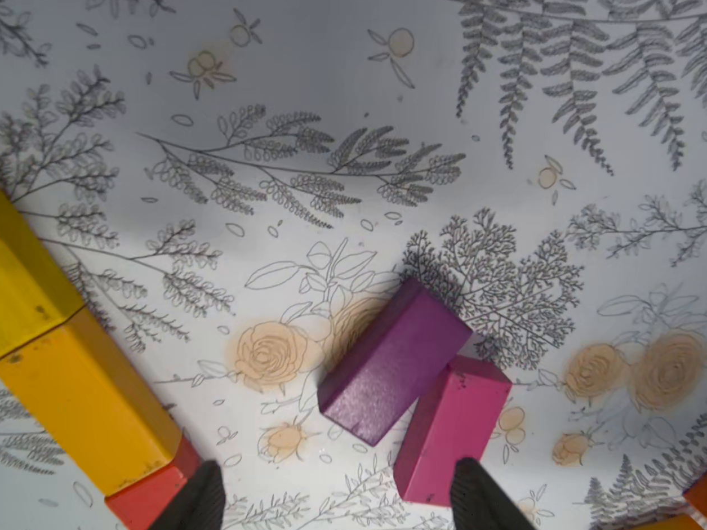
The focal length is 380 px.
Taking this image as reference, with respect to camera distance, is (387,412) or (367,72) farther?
(387,412)

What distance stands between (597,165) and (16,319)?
0.210m

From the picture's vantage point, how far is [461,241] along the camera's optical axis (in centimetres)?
15.0

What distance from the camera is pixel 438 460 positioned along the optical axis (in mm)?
160

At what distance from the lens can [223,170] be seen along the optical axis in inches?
4.97

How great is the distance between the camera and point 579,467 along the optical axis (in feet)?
0.646

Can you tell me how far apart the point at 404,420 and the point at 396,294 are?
0.057 m

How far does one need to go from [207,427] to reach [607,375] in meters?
0.180

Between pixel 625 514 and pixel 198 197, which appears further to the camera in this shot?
pixel 625 514

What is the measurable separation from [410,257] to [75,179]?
11.8 cm

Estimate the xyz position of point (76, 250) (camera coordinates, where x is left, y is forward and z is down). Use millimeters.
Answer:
(95, 124, -5)

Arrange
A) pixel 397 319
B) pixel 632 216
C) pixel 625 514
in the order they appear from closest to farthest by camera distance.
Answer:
pixel 397 319, pixel 632 216, pixel 625 514

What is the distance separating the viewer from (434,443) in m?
0.157

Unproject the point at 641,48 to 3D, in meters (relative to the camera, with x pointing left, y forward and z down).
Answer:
(-0.103, 0.142, -0.073)

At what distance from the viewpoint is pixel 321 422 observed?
161 mm

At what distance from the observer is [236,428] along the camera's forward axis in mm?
155

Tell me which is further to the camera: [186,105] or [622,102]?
[622,102]

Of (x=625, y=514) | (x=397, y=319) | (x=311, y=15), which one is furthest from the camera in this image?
(x=625, y=514)

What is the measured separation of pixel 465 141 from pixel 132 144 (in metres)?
0.114

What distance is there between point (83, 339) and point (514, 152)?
16.3 centimetres

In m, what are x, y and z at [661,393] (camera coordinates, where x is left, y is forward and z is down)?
(-0.148, 0.192, 0.058)

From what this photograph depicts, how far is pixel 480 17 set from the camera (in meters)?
0.129

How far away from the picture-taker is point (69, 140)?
11.5 centimetres
